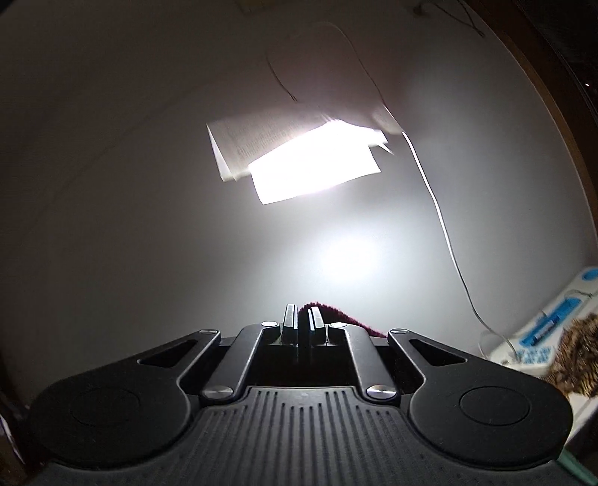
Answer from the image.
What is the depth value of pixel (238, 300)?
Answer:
29.4 inches
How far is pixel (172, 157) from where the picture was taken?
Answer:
29.8 inches
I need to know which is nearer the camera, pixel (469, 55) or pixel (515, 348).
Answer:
Pixel (515, 348)
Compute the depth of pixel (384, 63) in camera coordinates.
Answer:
28.0 inches
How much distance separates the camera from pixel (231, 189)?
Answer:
29.5 inches
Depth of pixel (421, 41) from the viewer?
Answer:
27.6 inches
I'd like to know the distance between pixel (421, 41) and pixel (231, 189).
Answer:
32.6 inches
